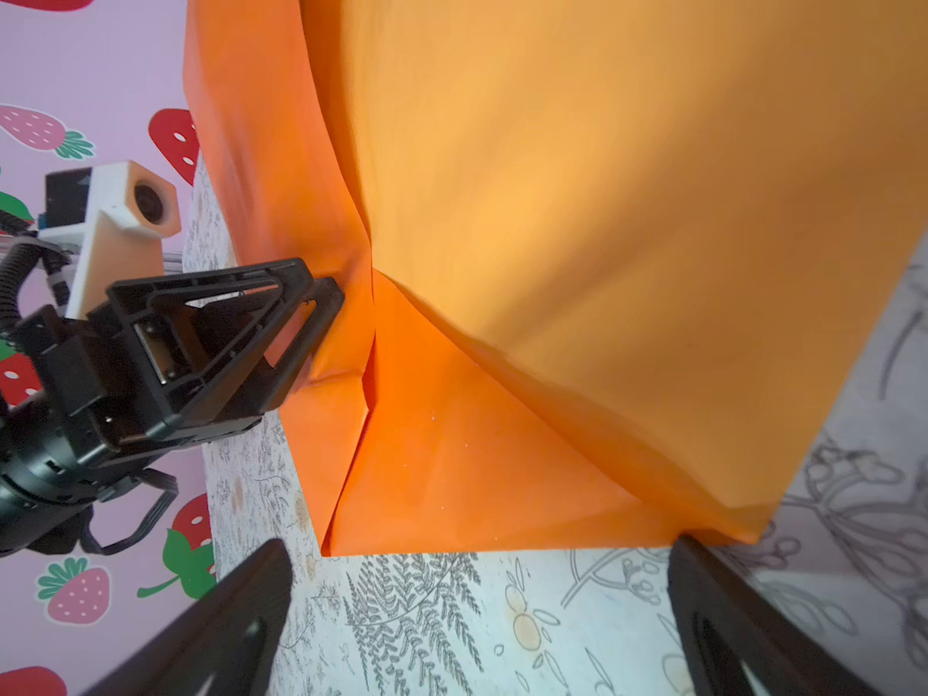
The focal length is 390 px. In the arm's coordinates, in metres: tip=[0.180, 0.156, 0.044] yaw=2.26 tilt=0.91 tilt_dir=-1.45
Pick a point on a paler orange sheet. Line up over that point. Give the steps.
Paler orange sheet: at (633, 194)
Where the gripper would land: (561, 514)
Error right in the image ≈ 0.021 m
Error up in the image ≈ 0.085 m
Image right, in the arm's axes = (cos(yaw), sin(yaw)) = (cos(2.26), sin(2.26)) = (-0.636, 0.772)
Image up, in the arm's axes = (-sin(yaw), cos(yaw)) = (-0.772, -0.636)
Move = error right * image right + error up * image up = 0.021 * (-0.636, 0.772) + 0.085 * (-0.772, -0.636) = (-0.079, -0.038) m
New position = tip + move = (0.180, 0.156) + (-0.079, -0.038) = (0.101, 0.118) m
Length of the move = sqrt((-0.079)^2 + (-0.038)^2) = 0.088 m
Lined up already (within 0.02 m)? 0.088 >= 0.02, so no
